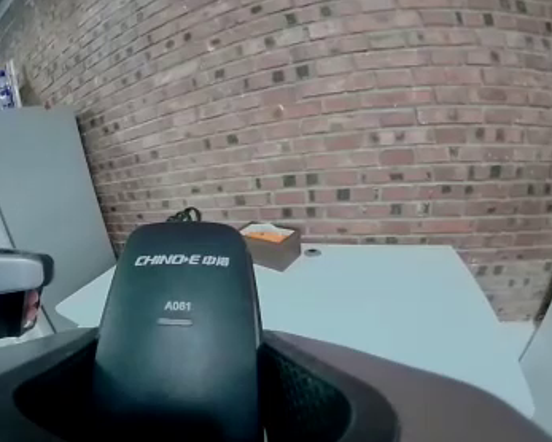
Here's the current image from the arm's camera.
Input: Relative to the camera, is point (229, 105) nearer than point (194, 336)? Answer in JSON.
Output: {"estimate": false}
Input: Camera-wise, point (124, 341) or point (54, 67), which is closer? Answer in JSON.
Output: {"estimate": "point (124, 341)"}
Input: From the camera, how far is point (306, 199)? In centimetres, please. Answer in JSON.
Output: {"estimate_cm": 89.6}
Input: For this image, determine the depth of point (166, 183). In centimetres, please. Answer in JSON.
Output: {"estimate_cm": 97.1}
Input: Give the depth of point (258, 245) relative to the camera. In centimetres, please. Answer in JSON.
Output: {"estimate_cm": 77.8}
